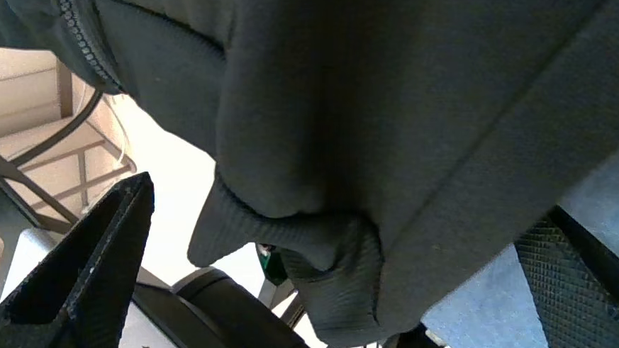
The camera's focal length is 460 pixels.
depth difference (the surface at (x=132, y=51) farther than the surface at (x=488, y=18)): 11.0 centimeters.
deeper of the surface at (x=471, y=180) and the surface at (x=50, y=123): The surface at (x=50, y=123).
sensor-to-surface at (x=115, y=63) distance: 21.8 centimeters.
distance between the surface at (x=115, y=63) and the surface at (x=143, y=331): 21.3 centimeters.
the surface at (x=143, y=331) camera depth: 33.7 centimeters.
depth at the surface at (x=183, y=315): 37.1 centimeters.
